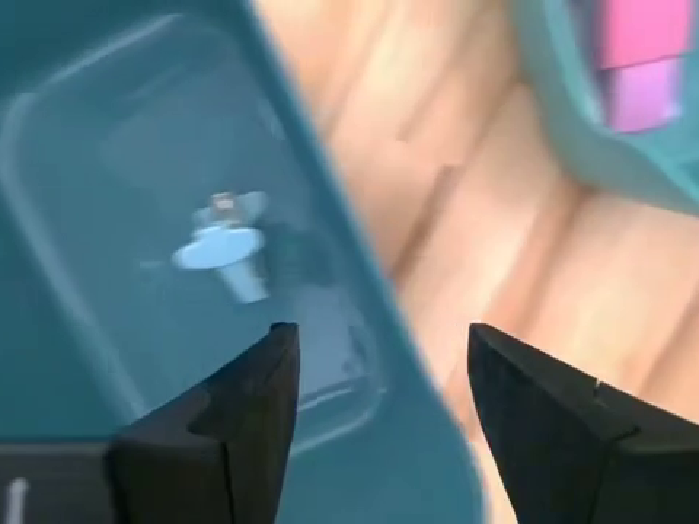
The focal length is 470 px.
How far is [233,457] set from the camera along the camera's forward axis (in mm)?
61

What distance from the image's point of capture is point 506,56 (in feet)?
0.77

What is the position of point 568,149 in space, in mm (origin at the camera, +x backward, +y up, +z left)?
(-209, 50, -97)

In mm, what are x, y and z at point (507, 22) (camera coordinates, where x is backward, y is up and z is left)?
(-233, 118, -78)

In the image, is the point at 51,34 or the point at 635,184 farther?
the point at 51,34

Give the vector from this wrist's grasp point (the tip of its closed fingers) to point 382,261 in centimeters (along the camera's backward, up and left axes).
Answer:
(-13.9, 2.0, -0.8)

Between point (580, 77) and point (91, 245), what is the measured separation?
0.24m

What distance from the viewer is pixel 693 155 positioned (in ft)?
0.77

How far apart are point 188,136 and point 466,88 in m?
0.14

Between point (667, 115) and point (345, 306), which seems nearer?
point (667, 115)

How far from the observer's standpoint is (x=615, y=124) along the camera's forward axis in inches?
7.70

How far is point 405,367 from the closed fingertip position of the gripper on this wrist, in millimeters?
133

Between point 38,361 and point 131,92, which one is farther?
point 131,92

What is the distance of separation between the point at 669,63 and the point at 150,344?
0.27m

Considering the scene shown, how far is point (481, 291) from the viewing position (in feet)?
0.82

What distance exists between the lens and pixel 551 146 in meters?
0.24

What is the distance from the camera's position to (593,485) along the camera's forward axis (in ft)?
0.20

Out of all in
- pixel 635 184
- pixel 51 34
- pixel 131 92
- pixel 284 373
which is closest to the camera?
pixel 284 373

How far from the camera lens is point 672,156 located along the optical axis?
0.23m

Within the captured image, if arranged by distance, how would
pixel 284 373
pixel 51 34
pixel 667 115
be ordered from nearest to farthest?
pixel 284 373 < pixel 667 115 < pixel 51 34

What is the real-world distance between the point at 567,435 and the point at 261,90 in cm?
21.6

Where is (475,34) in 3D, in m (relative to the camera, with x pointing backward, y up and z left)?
(-0.234, 0.113, -0.062)

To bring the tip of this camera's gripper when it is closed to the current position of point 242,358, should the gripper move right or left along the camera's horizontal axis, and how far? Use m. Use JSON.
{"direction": "left", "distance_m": 0.028}

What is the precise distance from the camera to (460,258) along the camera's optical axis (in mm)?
247

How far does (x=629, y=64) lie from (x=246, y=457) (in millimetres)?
199

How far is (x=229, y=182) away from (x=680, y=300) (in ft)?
0.80

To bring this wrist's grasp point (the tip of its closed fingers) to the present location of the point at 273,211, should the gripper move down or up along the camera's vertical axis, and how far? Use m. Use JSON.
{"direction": "up", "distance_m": 0.046}
